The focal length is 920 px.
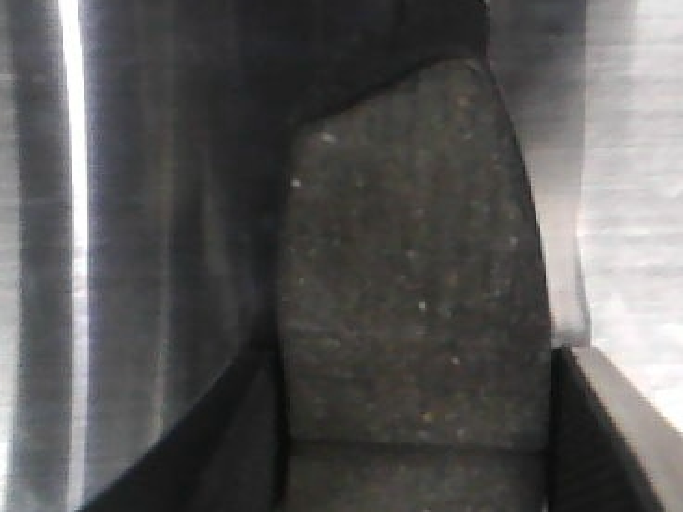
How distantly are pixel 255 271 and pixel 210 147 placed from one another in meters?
0.02

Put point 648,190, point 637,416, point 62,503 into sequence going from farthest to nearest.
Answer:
1. point 62,503
2. point 648,190
3. point 637,416

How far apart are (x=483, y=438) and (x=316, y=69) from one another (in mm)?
52

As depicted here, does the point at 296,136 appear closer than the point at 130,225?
Yes

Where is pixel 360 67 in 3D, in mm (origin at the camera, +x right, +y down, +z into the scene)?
(3, -25, 120)

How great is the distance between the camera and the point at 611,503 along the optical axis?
0.295 ft

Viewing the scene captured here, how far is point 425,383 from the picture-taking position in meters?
0.11

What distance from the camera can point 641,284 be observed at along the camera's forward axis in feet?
0.41

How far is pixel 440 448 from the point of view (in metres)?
0.11

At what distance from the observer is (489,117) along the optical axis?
0.10 metres

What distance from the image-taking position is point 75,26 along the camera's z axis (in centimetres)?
12.0

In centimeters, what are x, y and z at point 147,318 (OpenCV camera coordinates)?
(-2.6, 0.8, 12.9)

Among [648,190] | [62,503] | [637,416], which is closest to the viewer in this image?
[637,416]

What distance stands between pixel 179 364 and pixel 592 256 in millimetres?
59

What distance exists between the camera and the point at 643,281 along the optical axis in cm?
12.4

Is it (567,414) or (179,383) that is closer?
(567,414)

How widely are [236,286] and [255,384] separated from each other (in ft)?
0.09

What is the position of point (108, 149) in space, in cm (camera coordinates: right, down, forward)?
(-3.1, -1.4, 12.3)

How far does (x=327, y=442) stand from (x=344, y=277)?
0.068ft

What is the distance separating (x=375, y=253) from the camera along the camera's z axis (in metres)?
0.11

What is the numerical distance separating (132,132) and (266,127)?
17 millimetres

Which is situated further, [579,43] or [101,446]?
[101,446]

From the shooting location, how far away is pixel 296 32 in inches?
4.68
